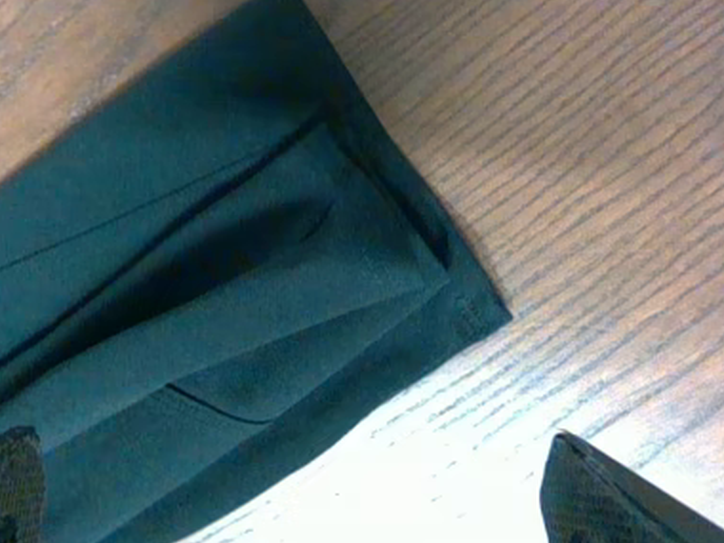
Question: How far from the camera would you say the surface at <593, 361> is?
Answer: approximately 7.8 in

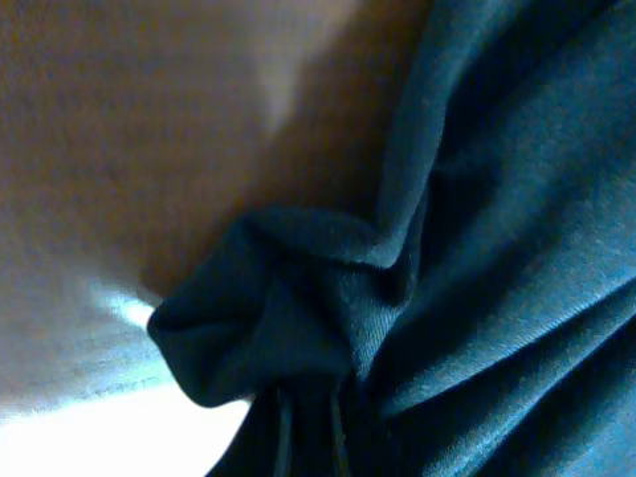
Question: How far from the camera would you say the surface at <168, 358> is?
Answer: approximately 3.1 in

